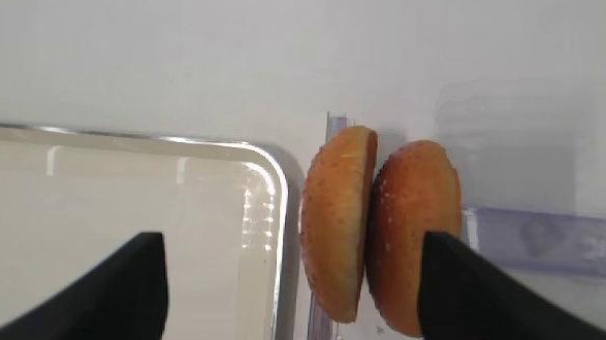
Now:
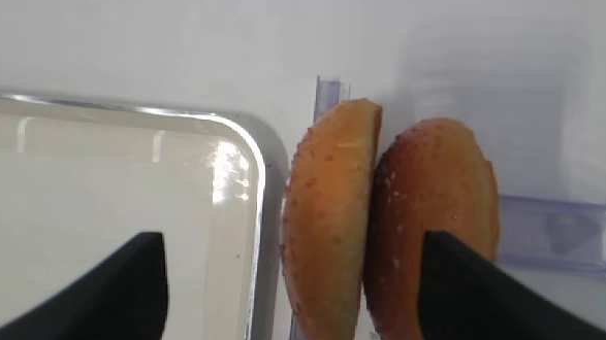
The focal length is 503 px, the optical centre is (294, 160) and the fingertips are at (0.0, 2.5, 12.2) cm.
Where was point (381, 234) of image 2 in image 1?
[377, 226]
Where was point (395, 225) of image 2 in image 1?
[387, 217]
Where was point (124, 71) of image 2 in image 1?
[168, 110]
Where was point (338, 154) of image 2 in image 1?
[340, 161]
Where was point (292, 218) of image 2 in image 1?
[308, 209]
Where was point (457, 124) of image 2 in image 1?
[434, 144]
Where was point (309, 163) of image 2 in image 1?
[320, 169]
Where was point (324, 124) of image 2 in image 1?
[331, 142]
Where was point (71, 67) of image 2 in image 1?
[124, 107]
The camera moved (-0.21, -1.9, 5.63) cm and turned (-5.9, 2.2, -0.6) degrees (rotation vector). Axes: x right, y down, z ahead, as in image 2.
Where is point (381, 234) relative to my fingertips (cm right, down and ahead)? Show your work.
In image 1: (377, 226)
Lens distortion: small
With the camera's turn undone = (377, 226) rotated by (5.9, -2.2, 0.6) degrees = (356, 174)
Parallax in y = 174 − 234 = -60 px
Pixels from centre = 174 − 160 = 14 px
Depth = (focal length × move down − pixels from centre × move ahead) ÷ parallax = (503 × (-1.9) − 14 × 5.63) ÷ (-60) = (-955.7 − 78.82) ÷ (-60) = -1034.52 ÷ (-60) = 17.2 cm
Right of the camera = (x − centre x) × depth ÷ focal length = (381 − 294) × 17.2 ÷ 503 = 3.0 cm
Down from the camera = (y − centre y) × depth ÷ focal length = (234 − 160) × 17.2 ÷ 503 = 2.5 cm
From the fingertips = (right, down, depth) − fingertips = (3.0, 2.5, 17.2) − (0.0, 2.5, 12.2) = (3.0, 0.0, 5.0) cm
Between the fingers? no
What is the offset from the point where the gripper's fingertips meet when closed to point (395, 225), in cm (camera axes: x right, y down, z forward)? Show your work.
In image 1: (387, 217)
Lens distortion: small
With the camera's turn undone = (387, 217) rotated by (5.9, -2.2, 0.6) degrees = (366, 166)
Parallax in y = 166 − 225 = -59 px
Pixels from centre = 166 − 160 = 6 px
Depth = (focal length × move down − pixels from centre × move ahead) ÷ parallax = (503 × (-1.9) − 6 × 5.63) ÷ (-59) = (-955.7 − 33.78) ÷ (-59) = -989.48 ÷ (-59) = 16.8 cm
Right of the camera = (x − centre x) × depth ÷ focal length = (395 − 294) × 16.8 ÷ 503 = 3.4 cm
Down from the camera = (y − centre y) × depth ÷ focal length = (225 − 160) × 16.8 ÷ 503 = 2.2 cm
From the fingertips = (right, down, depth) − fingertips = (3.4, 2.2, 16.8) − (0.0, 2.5, 12.2) = (3.4, -0.3, 4.6) cm
Between the fingers? no
